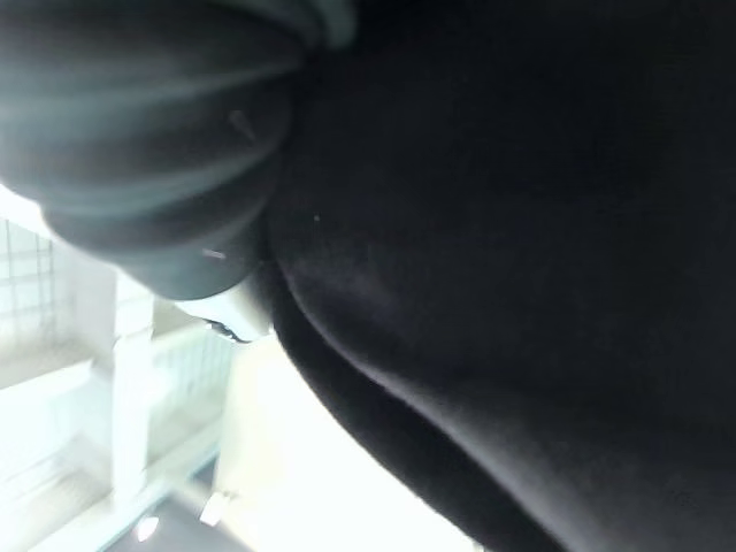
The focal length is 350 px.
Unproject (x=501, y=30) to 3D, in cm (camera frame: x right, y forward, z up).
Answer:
(2.3, 5.7, 4.2)

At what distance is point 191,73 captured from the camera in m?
0.054

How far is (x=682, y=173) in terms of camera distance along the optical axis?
4.3 cm

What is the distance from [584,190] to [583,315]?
0.026m

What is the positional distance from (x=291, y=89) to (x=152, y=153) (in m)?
0.030

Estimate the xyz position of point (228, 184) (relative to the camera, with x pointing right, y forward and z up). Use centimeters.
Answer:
(-2.8, 7.3, 2.2)

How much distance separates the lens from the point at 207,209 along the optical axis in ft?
0.242

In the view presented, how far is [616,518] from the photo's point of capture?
0.157ft

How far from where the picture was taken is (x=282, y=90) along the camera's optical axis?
0.221ft

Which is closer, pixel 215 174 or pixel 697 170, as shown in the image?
pixel 697 170

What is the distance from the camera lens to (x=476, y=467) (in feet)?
0.220

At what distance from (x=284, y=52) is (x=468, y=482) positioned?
0.087m

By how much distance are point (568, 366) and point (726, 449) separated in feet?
0.059

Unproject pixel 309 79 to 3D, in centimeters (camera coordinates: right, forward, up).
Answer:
(-1.0, 7.1, 4.3)

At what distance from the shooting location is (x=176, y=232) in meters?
0.074

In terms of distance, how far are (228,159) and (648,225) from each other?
0.226ft

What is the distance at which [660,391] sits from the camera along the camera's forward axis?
43 mm

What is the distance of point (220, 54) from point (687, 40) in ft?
0.268

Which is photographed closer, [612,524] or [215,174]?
[612,524]

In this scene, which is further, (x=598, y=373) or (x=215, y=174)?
(x=215, y=174)

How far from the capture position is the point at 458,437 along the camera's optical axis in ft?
0.203
